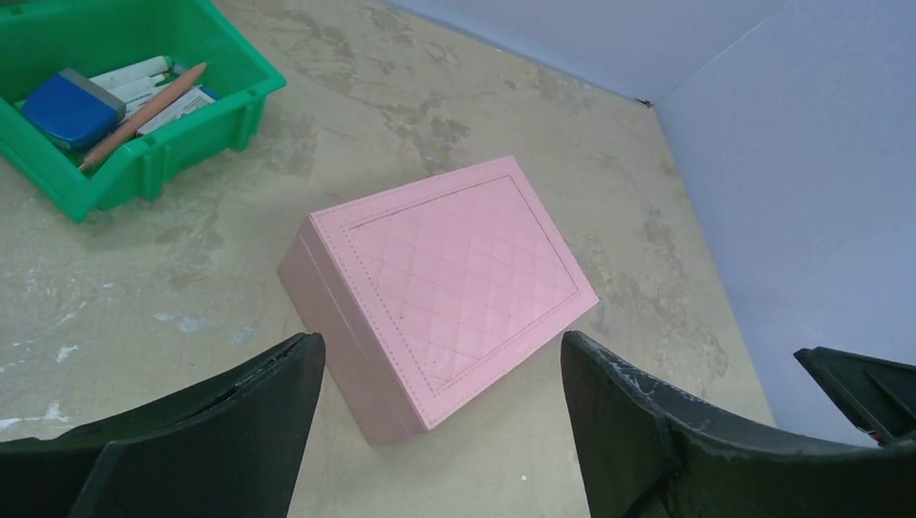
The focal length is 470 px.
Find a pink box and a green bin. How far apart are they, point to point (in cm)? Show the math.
Pink box: pixel (433, 280), depth ~ 35.9 cm
Green bin: pixel (93, 37), depth ~ 34.5 cm
Gap across the image ~ 31.3 cm
Depth gap = 35.9 - 34.5 = 1.4 cm
Distance = sqrt(gap across the image**2 + depth gap**2) = sqrt(31.3**2 + 1.4**2) = 31.3 cm
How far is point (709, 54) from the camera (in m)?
0.88
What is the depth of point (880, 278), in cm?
65.6
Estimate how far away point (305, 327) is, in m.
0.40
